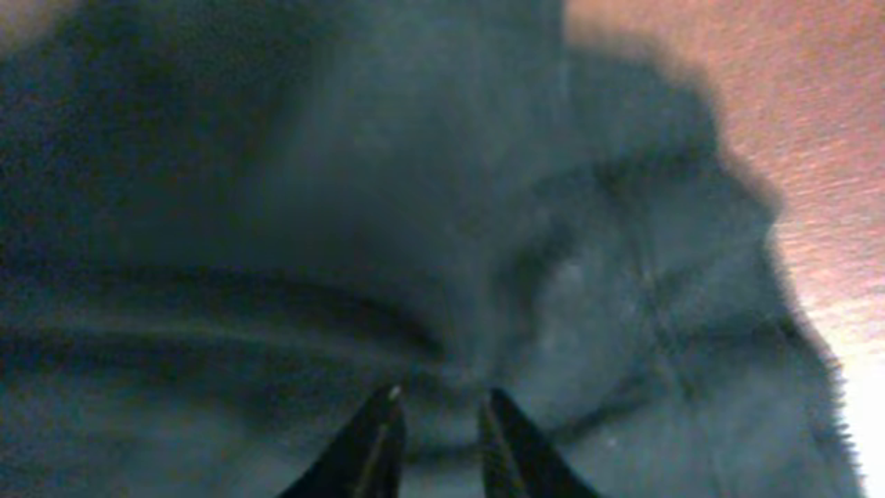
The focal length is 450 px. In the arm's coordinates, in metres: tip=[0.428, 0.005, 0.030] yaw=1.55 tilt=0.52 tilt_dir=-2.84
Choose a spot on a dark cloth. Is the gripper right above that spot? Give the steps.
Dark cloth: pixel (351, 195)
Spot straight below the gripper: (459, 377)
Error right in the picture ≈ -0.033 m
Error up in the picture ≈ 0.053 m
Picture right, in the arm's axes = (cos(yaw), sin(yaw)) = (cos(1.55), sin(1.55)) = (0.021, 1.000)
Picture up, in the arm's axes = (-sin(yaw), cos(yaw)) = (-1.000, 0.021)
Move = error right × picture right + error up × picture up = -0.033 × (0.021, 1.000) + 0.053 × (-1.000, 0.021) = (-0.054, -0.032) m
New position = tip + move = (0.428, 0.005) + (-0.054, -0.032) = (0.374, -0.027) m
Length of the move = √((-0.054)² + (-0.032)²) = 0.063 m
Lined up (within 0.02 m)? 0.063 ≥ 0.02, so no
